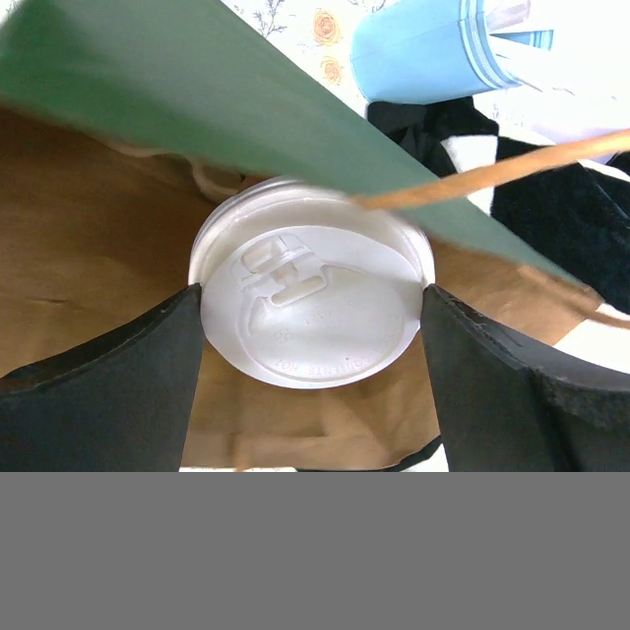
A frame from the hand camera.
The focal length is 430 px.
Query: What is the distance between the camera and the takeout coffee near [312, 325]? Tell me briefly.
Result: 5.6 inches or so.
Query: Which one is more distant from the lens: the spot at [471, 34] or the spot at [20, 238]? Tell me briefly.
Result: Farther: the spot at [471, 34]
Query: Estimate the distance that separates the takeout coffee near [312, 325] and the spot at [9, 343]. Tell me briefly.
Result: About 5.1 inches apart.
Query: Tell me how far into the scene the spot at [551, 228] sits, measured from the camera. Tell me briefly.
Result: Looks like 15.5 inches.
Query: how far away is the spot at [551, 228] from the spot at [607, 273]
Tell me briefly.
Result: It comes to 2.5 inches.
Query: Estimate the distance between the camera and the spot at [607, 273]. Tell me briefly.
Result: It's roughly 15.1 inches from the lens.
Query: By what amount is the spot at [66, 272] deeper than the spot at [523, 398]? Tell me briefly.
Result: About 4.0 inches.
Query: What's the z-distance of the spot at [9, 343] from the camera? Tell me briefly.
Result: The camera is 6.8 inches from the spot at [9, 343].
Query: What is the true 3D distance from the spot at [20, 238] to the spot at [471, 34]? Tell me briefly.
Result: Roughly 13.0 inches.
